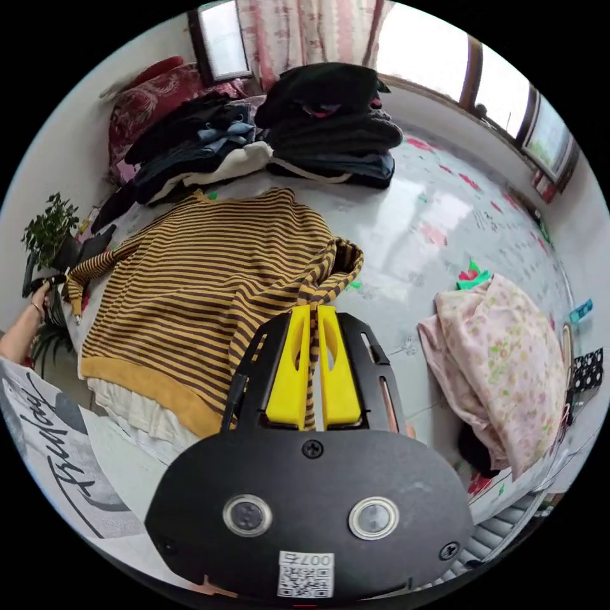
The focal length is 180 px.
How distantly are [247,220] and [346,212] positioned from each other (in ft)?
0.735

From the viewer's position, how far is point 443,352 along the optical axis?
224mm

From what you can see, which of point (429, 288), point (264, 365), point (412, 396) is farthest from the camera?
point (429, 288)

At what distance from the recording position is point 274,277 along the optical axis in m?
0.286

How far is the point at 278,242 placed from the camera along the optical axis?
1.043 feet

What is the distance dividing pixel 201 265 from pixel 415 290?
0.412 meters

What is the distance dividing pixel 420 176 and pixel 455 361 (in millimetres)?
649

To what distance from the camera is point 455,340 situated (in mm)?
204

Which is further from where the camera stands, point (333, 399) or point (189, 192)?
point (189, 192)

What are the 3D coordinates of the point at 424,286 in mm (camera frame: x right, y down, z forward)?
(228, -45, 288)

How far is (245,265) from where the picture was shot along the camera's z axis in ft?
1.001

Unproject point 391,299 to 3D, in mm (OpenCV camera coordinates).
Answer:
(149, -19, 280)

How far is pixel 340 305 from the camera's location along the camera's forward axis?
0.278 meters

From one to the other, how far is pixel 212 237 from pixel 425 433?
548 mm

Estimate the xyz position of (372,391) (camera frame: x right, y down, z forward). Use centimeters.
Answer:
(2.8, 3.2, 6.4)

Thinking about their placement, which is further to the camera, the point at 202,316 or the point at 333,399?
the point at 202,316

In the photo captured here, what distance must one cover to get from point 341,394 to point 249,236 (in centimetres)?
35.1

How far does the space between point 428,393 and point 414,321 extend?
12.1 centimetres

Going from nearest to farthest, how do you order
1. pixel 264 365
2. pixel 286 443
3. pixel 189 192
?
pixel 286 443, pixel 264 365, pixel 189 192

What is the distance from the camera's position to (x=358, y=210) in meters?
0.365

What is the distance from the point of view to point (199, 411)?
0.213 m

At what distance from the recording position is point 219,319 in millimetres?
262
